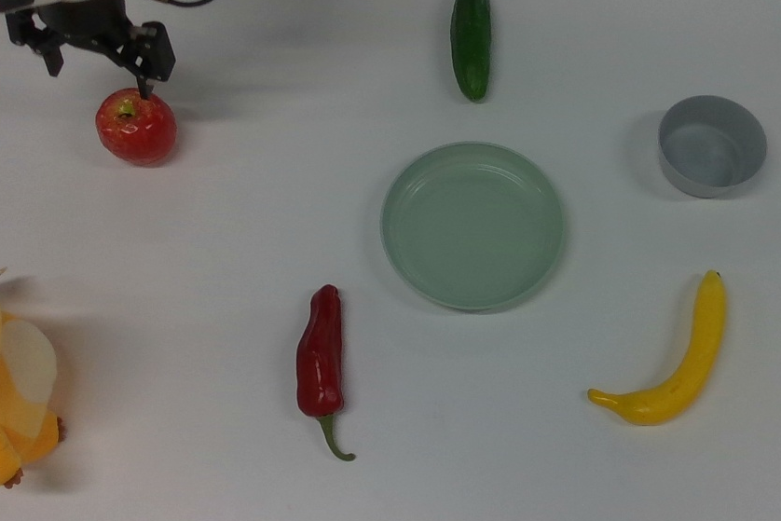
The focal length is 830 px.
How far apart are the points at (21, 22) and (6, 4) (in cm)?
12.5
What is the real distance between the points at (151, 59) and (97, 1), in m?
0.089
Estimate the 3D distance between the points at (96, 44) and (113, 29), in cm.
2.4
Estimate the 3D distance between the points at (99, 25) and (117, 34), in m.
0.032
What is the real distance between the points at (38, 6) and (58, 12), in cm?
2.2
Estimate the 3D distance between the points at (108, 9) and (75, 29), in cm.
3.4
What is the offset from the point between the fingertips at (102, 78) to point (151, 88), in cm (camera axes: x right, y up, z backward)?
5.5, -1.1, 1.0
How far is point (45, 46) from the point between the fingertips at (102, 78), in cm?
6.7
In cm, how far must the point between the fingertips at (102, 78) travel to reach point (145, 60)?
6.9
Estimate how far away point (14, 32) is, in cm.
79.9
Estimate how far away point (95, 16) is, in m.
0.735
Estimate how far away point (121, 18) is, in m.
0.769
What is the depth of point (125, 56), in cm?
80.7
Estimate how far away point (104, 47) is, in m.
0.787
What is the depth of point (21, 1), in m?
0.680
